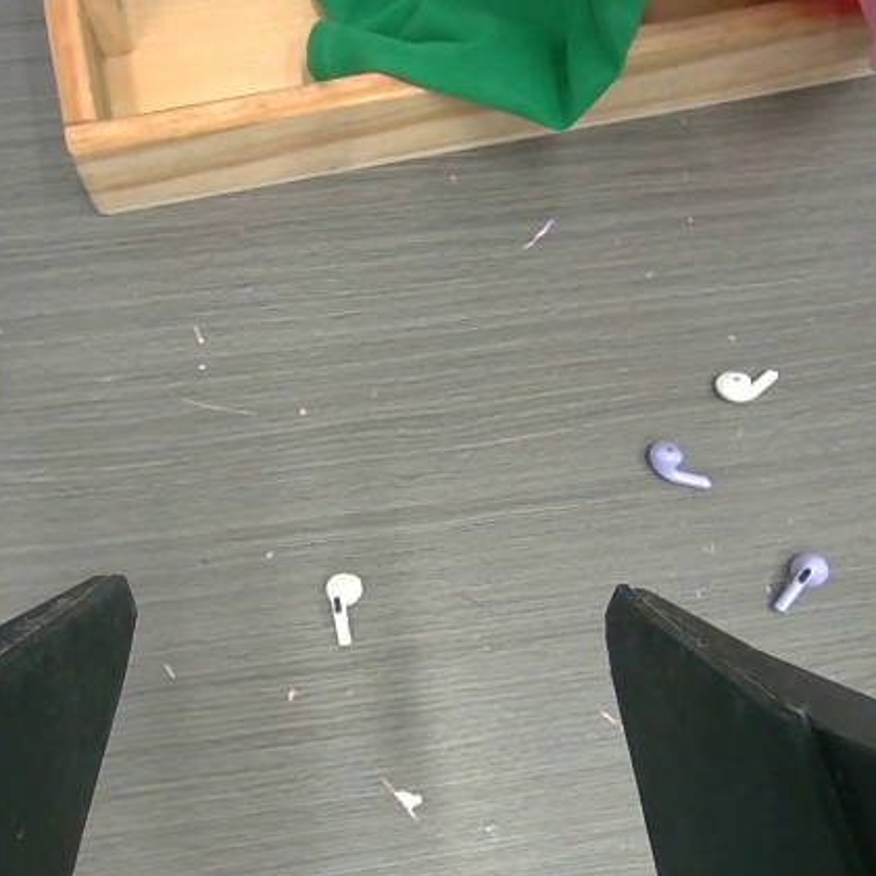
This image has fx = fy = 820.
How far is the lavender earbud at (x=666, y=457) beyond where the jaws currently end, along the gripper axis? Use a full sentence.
Along where the gripper points, the separation between its tips and the lavender earbud at (x=666, y=457) is 18.5 centimetres.
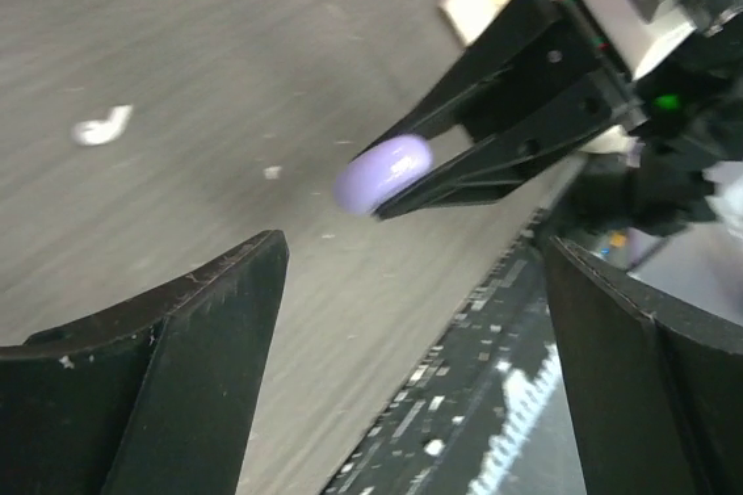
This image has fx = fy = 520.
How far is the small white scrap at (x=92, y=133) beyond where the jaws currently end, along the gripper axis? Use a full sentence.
Along where the gripper points, the separation between its tips and the small white scrap at (x=92, y=133) is 13.4 centimetres.
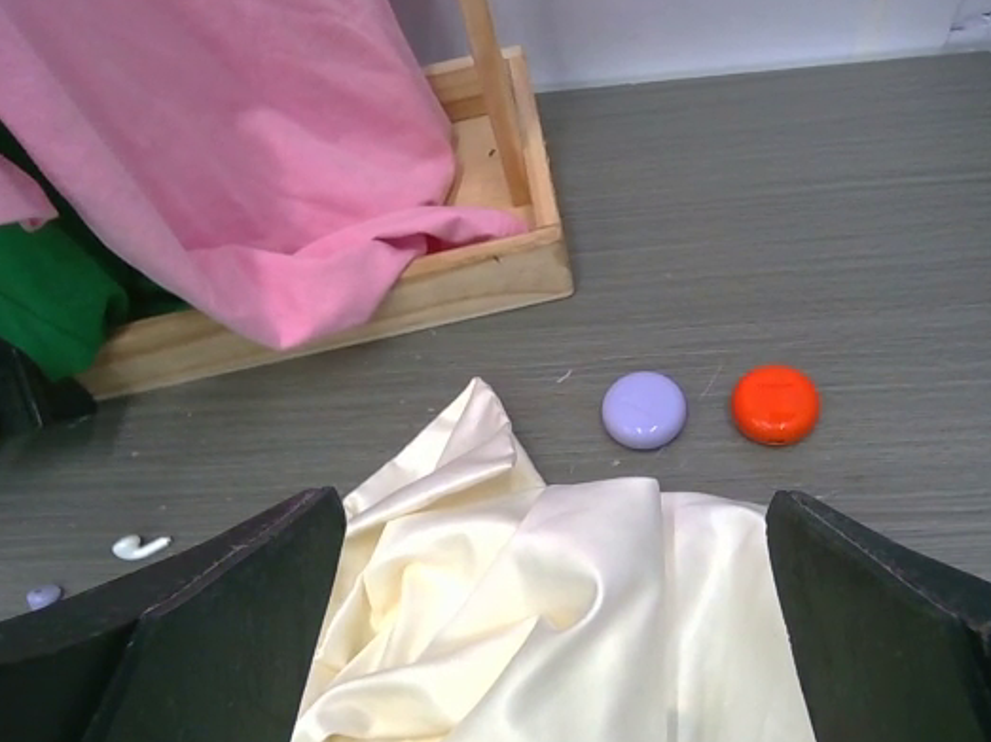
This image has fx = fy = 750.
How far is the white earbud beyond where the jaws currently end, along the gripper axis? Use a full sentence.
Along where the gripper points, the separation between its tips and the white earbud is 14.1 centimetres.
